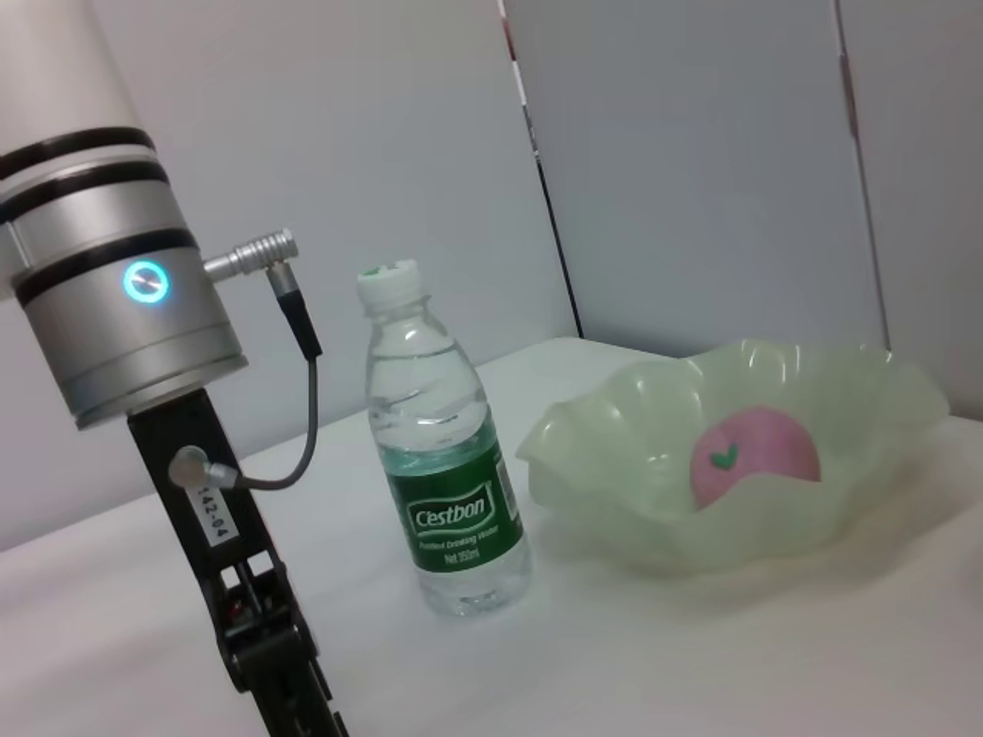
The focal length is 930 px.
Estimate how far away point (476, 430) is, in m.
0.448
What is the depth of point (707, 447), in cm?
49.0
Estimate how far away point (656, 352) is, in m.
0.842
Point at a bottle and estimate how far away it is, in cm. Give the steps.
Location: (447, 458)
Edges: (383, 267), (489, 609)
Size in pixels = sqrt((489 - 383)**2 + (609 - 267)**2) = 358 px
Actual size ~ 17.8 cm
Distance = focal length * actual size / size in pixels = 930 * 17.8 / 358 = 46.2 cm
